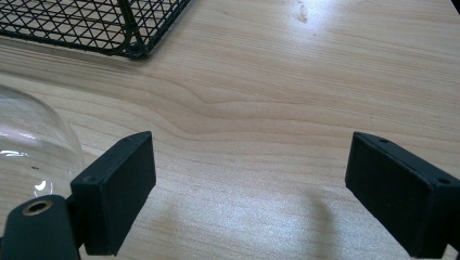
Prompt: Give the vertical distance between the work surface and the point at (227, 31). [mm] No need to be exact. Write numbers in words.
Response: zero millimetres

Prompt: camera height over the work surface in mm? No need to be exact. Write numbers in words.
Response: one hundred eleven millimetres

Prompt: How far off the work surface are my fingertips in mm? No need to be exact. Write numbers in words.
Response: seventeen millimetres

